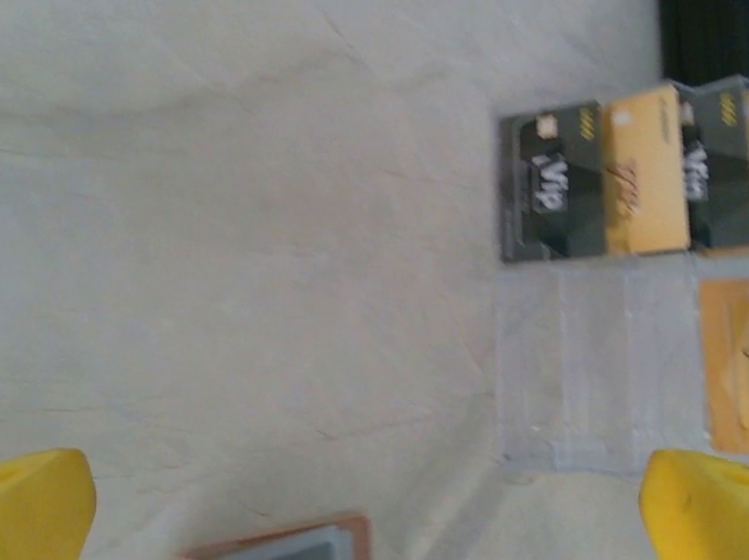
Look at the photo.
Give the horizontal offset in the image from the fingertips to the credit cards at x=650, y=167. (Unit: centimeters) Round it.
Right by 15 centimeters
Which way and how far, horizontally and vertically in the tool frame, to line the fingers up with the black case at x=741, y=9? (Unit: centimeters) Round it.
Right by 26 centimeters, up by 7 centimeters
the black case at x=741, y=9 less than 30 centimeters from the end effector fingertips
No
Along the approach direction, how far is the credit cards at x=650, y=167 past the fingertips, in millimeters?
209 millimeters
